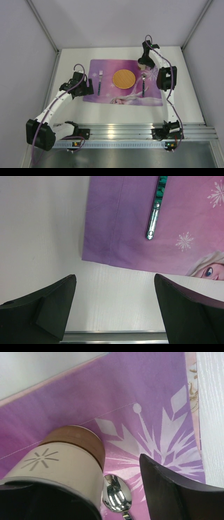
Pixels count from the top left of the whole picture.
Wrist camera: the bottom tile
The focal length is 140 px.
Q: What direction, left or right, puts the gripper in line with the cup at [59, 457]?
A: left
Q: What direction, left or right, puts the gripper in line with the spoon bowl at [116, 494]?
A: right
